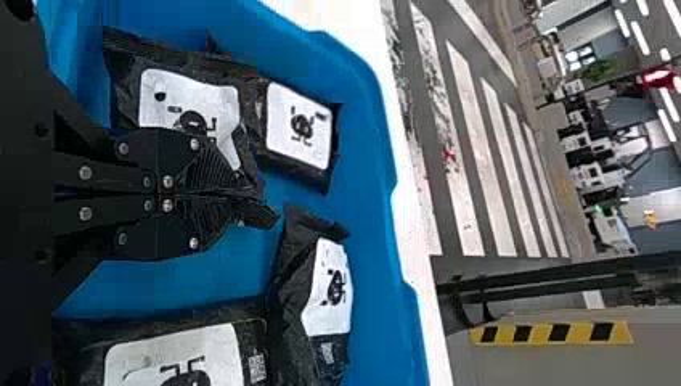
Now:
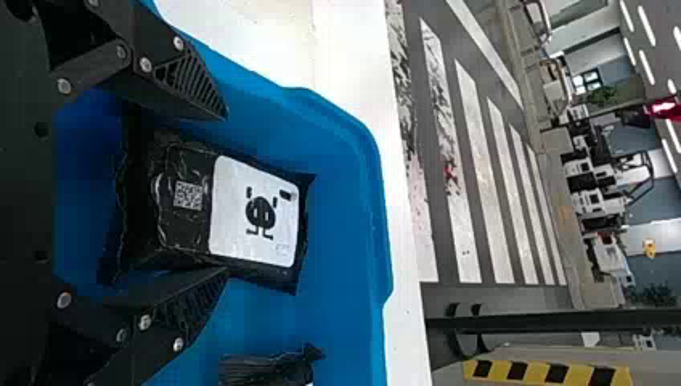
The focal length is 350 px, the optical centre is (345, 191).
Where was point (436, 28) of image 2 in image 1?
[425, 10]
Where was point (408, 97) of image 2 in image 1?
[403, 79]
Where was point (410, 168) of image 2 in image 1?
[408, 147]
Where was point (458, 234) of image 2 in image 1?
[459, 209]
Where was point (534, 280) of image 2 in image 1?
[536, 253]
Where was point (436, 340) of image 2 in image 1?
[443, 308]
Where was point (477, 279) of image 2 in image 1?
[480, 252]
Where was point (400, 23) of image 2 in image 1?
[390, 7]
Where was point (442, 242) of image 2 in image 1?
[444, 219]
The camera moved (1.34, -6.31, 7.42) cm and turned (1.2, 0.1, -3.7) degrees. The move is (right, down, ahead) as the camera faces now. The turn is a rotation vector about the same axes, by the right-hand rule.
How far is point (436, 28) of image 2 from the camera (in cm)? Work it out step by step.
Same point in image 1: (425, 10)
Lens distortion: small
With the camera's turn undone = (425, 10) rotated by (-1.2, -0.1, 3.7) degrees = (435, 25)
Disparity in y = 25 - 28 = -3 px, too small to triangulate
Depth by eye: about 328.3 cm
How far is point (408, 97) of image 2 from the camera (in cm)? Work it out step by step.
Same point in image 1: (403, 79)
Lens distortion: small
With the camera's turn undone = (403, 79) rotated by (-1.2, -0.1, 3.7) degrees = (409, 91)
Disparity in y = 91 - 97 = -6 px, too small to triangulate
Depth by eye: about 241.4 cm
